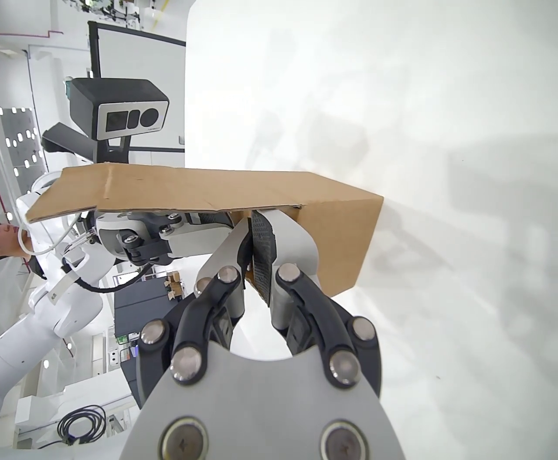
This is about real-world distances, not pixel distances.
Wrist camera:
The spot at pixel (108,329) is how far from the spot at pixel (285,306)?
697.8 centimetres
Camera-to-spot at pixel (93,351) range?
501.9 centimetres
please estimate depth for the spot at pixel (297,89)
20.4 centimetres
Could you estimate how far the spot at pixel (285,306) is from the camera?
8.4 centimetres
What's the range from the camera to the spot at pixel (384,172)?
14.4 centimetres
